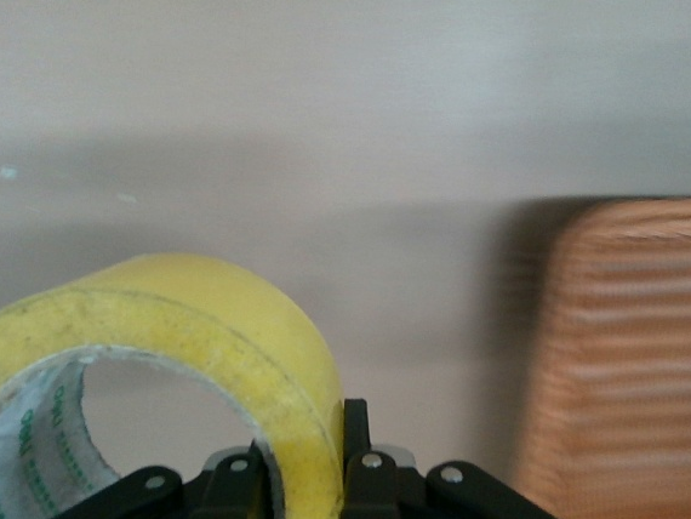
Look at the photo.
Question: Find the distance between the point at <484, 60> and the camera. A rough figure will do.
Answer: 0.27 m

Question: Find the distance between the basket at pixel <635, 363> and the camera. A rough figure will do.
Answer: 0.34 m

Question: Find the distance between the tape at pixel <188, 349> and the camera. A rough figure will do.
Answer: 0.11 m

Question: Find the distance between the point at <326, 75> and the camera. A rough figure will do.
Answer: 0.26 m

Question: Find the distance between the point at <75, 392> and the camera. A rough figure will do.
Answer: 0.15 m

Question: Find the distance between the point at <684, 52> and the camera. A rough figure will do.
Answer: 0.29 m

